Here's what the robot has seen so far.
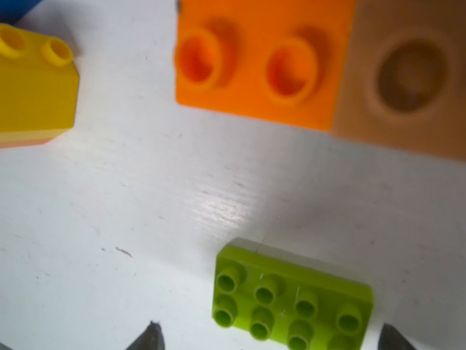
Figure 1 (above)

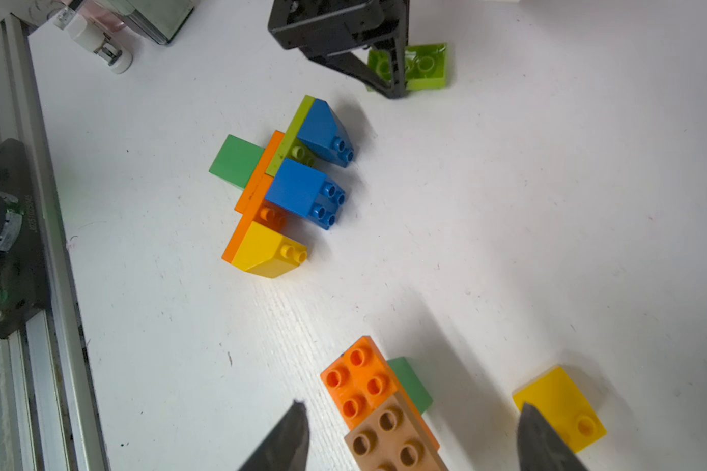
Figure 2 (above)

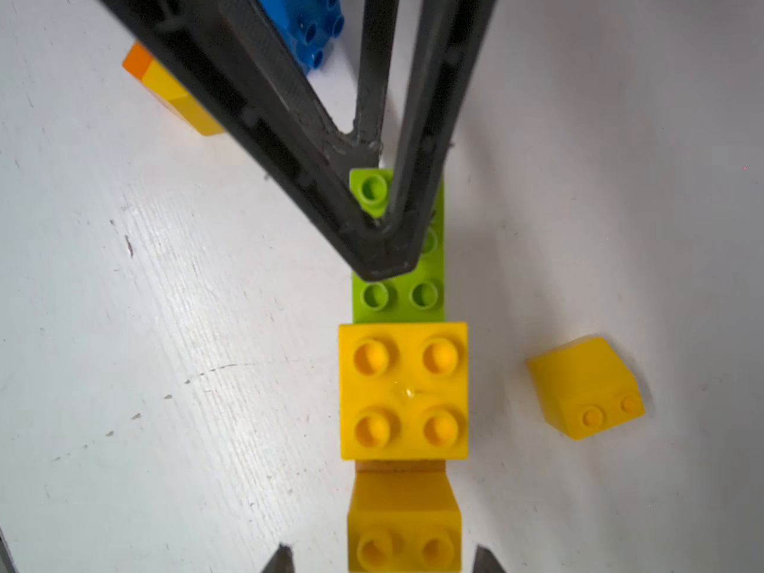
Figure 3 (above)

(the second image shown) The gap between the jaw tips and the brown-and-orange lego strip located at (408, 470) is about 3.0 inches.
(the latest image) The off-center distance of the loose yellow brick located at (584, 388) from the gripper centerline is 3.4 inches right.
